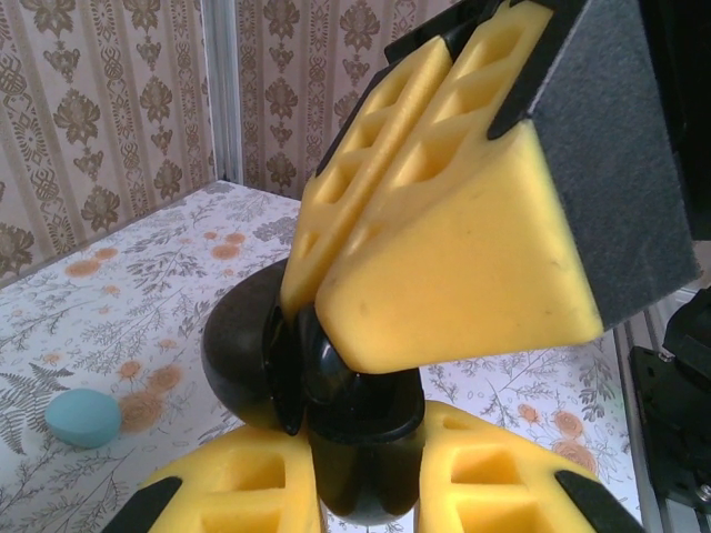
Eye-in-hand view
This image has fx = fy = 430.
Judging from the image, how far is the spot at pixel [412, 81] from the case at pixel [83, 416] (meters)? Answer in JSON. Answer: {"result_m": 0.394}
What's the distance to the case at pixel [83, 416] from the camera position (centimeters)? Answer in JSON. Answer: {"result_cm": 35.5}
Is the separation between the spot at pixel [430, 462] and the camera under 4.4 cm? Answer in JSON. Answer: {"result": false}
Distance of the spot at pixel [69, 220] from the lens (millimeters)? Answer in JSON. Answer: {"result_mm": 615}
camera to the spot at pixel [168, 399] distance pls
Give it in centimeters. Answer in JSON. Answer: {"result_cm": 40.5}
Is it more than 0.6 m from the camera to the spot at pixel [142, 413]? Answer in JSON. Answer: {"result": false}
